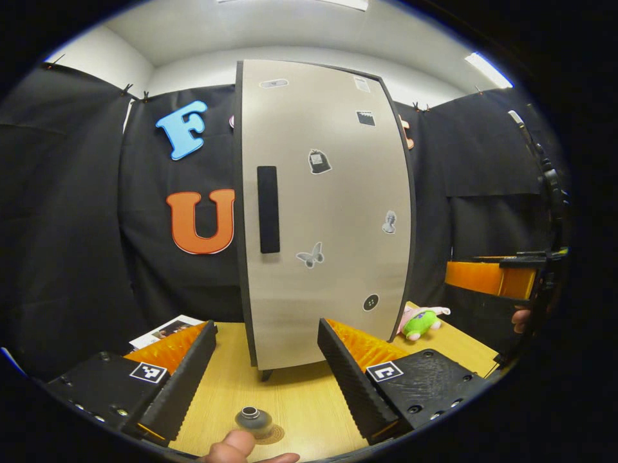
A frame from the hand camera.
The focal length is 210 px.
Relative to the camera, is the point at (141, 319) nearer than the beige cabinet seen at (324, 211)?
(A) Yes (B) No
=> B
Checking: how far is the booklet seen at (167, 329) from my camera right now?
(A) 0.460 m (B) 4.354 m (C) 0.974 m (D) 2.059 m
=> A
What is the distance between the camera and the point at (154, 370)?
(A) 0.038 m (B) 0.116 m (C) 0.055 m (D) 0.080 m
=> C
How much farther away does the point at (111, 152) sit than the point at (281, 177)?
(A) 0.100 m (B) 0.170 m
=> B
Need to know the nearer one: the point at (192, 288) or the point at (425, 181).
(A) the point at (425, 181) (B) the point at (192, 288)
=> B
